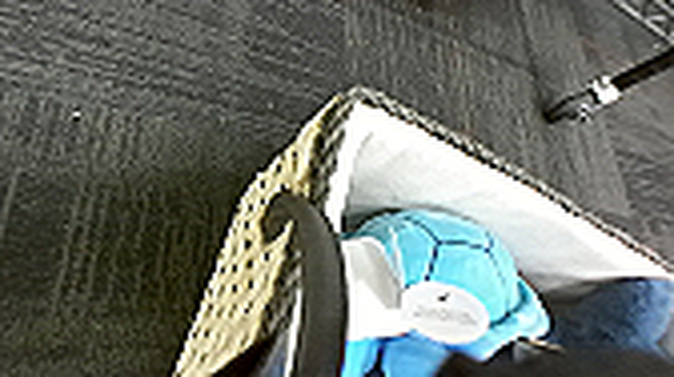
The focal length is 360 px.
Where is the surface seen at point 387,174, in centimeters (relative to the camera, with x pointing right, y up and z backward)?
(3.8, 1.7, -24.7)

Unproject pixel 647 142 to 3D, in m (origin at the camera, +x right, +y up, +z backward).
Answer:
(0.729, 0.130, -0.825)

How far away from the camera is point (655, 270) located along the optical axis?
0.967 ft

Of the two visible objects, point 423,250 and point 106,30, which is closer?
point 423,250

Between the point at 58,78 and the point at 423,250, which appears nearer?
the point at 423,250

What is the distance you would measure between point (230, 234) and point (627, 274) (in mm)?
334

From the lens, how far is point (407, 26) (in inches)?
20.71

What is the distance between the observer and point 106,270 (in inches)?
10.28

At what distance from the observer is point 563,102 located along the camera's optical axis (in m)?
0.60

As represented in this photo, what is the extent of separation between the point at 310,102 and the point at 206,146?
5.13 inches

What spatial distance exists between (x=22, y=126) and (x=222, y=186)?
149mm

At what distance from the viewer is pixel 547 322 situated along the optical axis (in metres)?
0.27

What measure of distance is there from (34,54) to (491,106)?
56.6 centimetres

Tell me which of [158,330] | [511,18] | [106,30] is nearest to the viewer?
[158,330]

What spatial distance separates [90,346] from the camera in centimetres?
24.4

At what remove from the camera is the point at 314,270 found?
0.371 ft

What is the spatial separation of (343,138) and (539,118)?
58.3 centimetres

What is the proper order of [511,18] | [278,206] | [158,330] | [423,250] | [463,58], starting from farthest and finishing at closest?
[511,18], [463,58], [158,330], [423,250], [278,206]

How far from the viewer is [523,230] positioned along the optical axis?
283mm

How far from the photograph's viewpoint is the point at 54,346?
0.771 feet

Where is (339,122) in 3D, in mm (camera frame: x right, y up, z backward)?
(3, 40, -186)

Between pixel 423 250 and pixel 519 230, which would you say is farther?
pixel 519 230

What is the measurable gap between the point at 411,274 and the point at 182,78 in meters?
0.27
